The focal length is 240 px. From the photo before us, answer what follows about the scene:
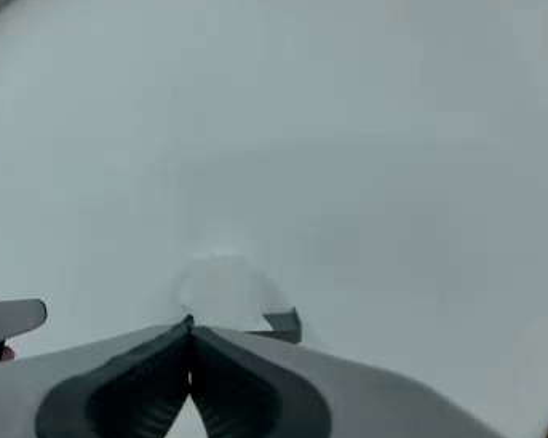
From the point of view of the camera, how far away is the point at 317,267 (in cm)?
38.5

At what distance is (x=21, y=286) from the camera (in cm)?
34.7

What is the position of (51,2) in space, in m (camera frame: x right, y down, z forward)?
(-0.712, -0.816, 0.428)

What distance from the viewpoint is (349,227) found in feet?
1.289

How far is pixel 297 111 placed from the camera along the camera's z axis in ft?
1.333

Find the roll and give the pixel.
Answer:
[222,282]

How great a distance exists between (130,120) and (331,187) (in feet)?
1.284

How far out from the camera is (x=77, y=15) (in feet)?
1.376

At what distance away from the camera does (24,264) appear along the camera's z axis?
35.3 centimetres

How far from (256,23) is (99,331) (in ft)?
2.293

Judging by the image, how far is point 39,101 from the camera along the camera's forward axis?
388 millimetres

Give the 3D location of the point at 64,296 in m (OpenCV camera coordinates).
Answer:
(-0.410, 0.171, 0.355)

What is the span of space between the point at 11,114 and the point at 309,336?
0.926m

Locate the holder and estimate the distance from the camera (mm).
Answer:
[281,322], 330 mm

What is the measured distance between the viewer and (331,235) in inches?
15.37

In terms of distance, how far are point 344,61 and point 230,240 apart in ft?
1.260
